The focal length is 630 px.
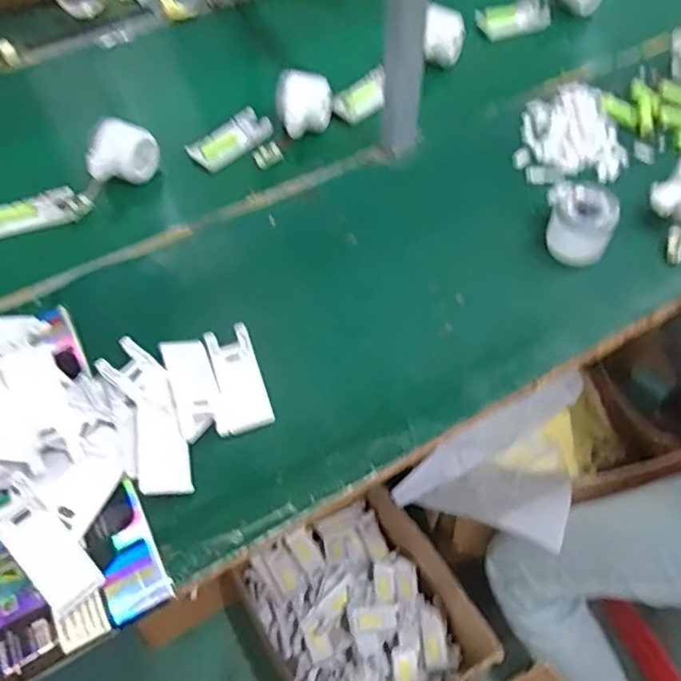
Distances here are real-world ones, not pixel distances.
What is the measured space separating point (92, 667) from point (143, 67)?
0.972m

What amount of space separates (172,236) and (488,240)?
13.28 inches

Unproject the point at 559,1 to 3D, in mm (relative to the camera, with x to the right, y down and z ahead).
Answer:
(326, -503, 942)

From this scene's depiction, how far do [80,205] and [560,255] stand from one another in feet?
1.716

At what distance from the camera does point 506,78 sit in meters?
1.003

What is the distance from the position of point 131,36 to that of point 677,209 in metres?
0.784

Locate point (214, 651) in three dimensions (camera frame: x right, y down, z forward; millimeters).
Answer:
(-221, 545, 1112)

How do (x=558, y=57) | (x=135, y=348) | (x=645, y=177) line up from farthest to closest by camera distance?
(x=558, y=57), (x=645, y=177), (x=135, y=348)

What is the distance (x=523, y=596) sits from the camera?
0.851 m

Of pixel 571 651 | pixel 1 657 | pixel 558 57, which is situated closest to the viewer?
pixel 1 657

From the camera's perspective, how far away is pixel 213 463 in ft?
1.720

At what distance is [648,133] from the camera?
0.758 metres

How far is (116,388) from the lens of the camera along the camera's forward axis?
22.10 inches

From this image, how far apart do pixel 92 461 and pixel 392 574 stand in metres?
0.669

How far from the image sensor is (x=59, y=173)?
1058 millimetres

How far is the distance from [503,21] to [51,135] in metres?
0.709

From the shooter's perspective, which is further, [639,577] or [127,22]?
[127,22]

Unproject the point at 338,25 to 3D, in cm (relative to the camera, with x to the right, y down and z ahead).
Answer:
(-0.3, -53.6, 108.0)

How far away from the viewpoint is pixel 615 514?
0.797 meters

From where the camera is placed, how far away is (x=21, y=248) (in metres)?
1.156

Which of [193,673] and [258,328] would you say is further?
[193,673]

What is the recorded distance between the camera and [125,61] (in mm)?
960

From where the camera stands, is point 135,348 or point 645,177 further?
point 645,177
